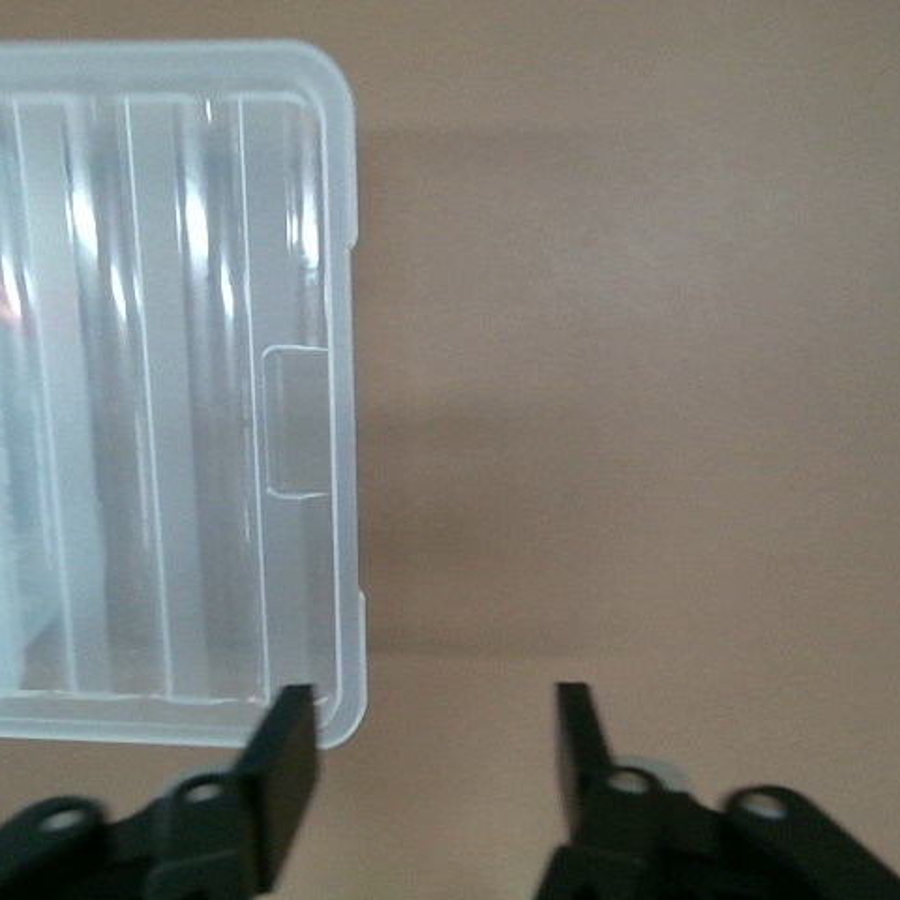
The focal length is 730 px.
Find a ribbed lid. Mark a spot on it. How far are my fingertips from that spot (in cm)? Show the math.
Where the fingertips would meet: at (435, 717), depth ≈ 16.4 cm
Ribbed lid: at (122, 375), depth ≈ 43.0 cm
Ahead = object depth − fingertip depth = 43.0 − 16.4 = 26.6 cm
Right of the fingertips ≈ -20.4 cm
Down from the fingertips ≈ -10.6 cm
Distance = √(ahead² + right² + down²) = √(26.6² + (-20.4)² + (-10.6)²) = 35.2 cm
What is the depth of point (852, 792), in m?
0.624
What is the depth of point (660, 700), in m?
0.616
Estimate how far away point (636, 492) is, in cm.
58.3
